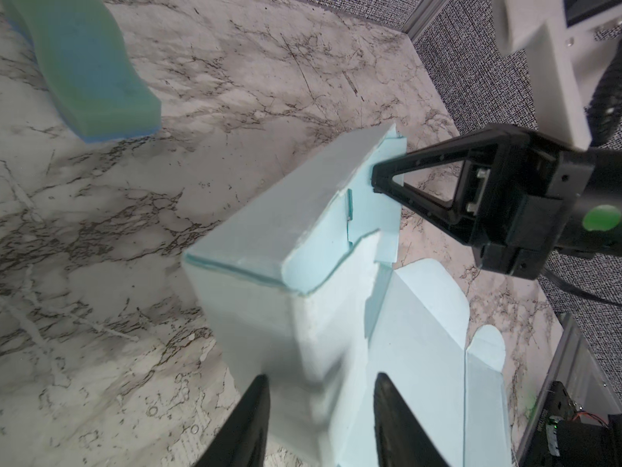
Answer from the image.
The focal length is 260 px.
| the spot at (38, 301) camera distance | 17.2cm |
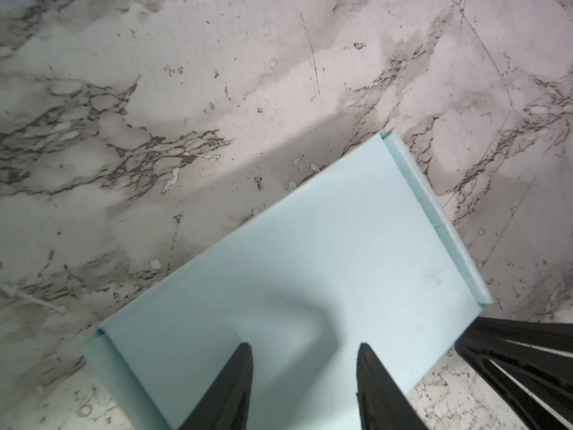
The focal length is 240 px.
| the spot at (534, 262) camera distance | 17.5cm |
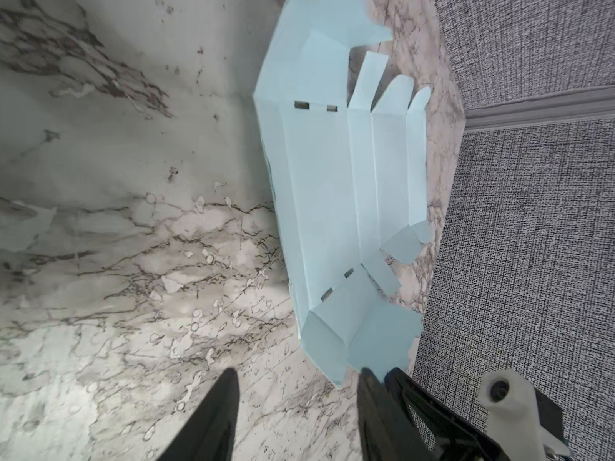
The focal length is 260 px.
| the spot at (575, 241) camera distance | 48.8cm |
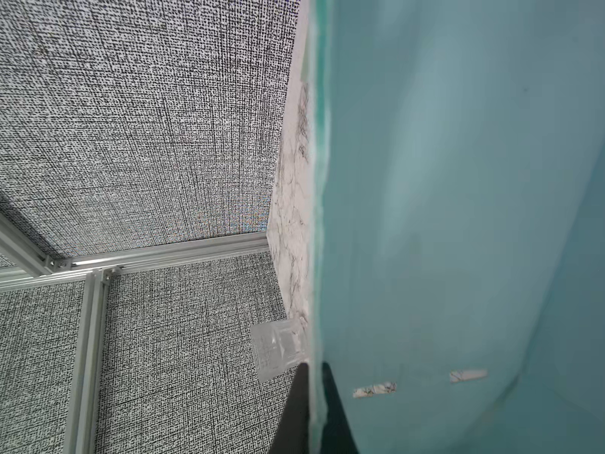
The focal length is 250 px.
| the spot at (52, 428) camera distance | 44.9cm |
